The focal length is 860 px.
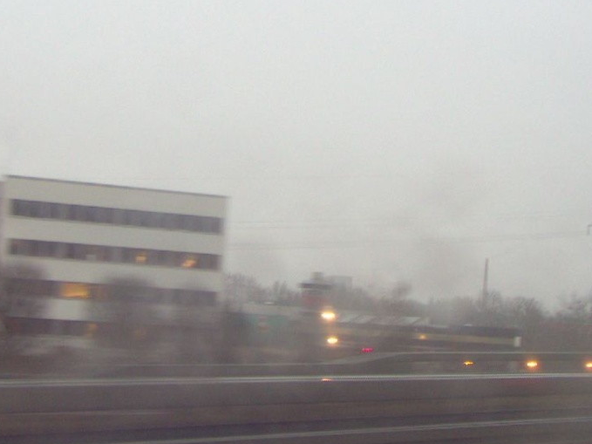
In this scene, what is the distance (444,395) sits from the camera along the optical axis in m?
8.33

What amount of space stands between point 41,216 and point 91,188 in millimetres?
5117

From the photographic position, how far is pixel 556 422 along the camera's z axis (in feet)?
28.4

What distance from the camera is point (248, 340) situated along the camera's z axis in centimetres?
3689

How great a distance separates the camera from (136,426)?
6.69m

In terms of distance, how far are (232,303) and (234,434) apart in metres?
30.9

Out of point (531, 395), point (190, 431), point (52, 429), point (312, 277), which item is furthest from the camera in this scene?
point (312, 277)

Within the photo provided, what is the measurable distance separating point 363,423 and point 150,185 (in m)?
72.5

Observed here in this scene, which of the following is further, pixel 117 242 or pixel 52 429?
pixel 117 242

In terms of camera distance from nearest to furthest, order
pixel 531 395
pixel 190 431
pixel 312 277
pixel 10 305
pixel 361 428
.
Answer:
pixel 190 431, pixel 361 428, pixel 531 395, pixel 10 305, pixel 312 277

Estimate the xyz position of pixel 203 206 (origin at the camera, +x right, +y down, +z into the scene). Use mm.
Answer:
(-8699, -1389, 80137)

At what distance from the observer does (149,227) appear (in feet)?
256

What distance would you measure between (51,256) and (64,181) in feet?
21.3

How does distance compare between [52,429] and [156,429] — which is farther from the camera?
[156,429]

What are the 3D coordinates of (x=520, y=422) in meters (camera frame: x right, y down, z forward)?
(2.11, 1.85, 8.39)

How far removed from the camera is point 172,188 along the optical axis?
3117 inches

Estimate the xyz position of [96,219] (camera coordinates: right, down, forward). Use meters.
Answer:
(-17.98, -0.37, 76.27)

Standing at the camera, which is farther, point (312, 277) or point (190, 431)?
point (312, 277)

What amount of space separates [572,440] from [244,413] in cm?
370

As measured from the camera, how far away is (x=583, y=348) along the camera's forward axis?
73.5 ft

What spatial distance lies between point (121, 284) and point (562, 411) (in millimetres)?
45326

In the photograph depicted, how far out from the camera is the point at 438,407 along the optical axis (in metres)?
8.35

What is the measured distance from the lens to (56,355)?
29564 millimetres
